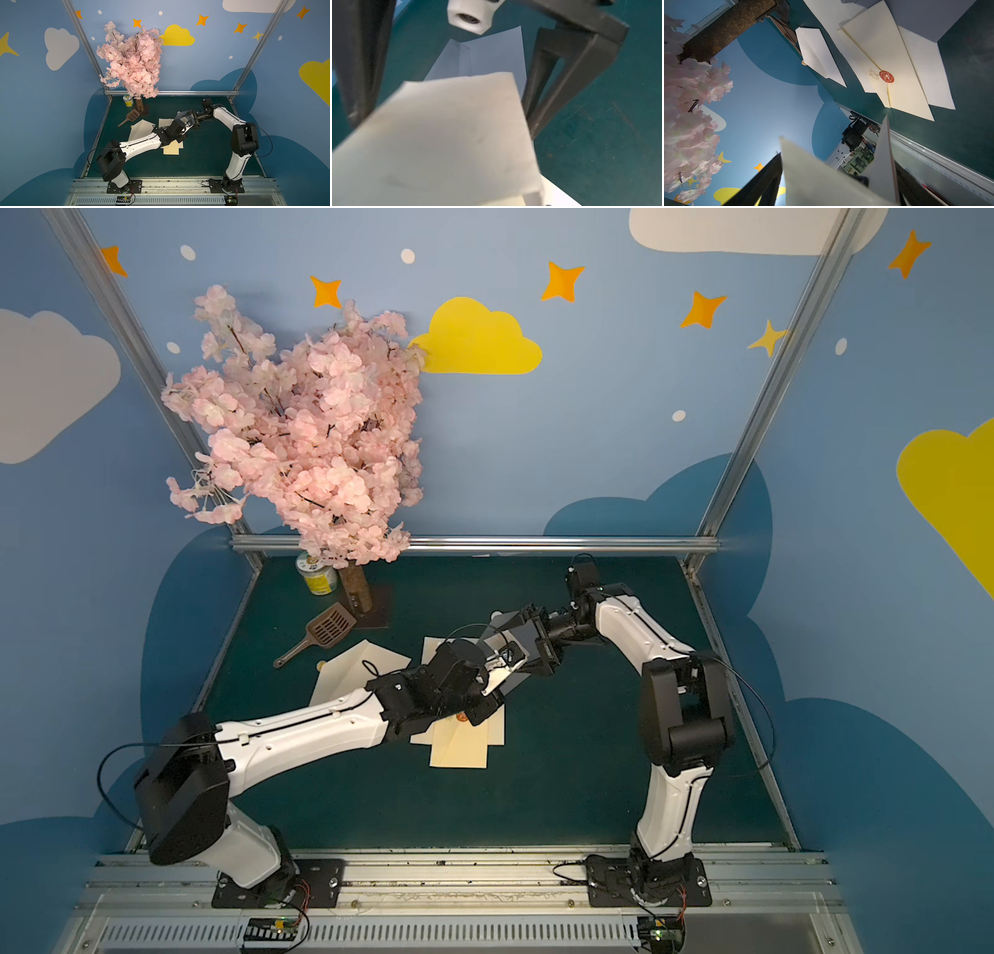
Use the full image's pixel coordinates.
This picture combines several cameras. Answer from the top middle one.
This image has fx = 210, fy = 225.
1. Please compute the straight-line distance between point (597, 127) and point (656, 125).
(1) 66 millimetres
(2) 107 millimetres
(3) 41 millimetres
1
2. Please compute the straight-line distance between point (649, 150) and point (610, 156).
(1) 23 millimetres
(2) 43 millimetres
2
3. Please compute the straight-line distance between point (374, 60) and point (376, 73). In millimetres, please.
5 millimetres
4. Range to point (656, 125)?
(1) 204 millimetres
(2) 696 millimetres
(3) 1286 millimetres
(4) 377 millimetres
1
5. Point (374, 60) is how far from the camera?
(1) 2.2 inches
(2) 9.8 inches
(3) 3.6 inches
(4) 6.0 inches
3
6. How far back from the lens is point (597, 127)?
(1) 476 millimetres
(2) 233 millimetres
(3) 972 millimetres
2
